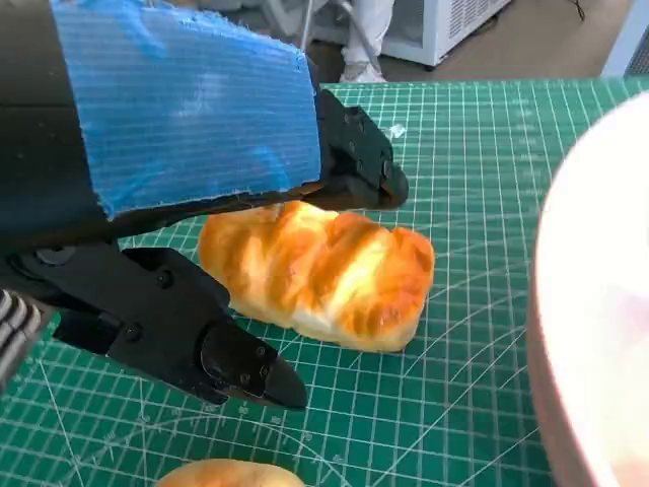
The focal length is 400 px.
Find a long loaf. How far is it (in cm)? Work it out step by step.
Location: (322, 273)
Edge pixels: (200, 233), (425, 304)
Apparent size = √((425 - 200)² + (304 - 233)²) = 236 px
Physical size ≈ 10.9 cm
Depth = focal length × physical size / apparent size = 400 × 10.9 / 236 = 18.5 cm
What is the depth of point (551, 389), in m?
0.084
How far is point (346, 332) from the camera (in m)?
0.168
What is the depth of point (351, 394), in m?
0.179
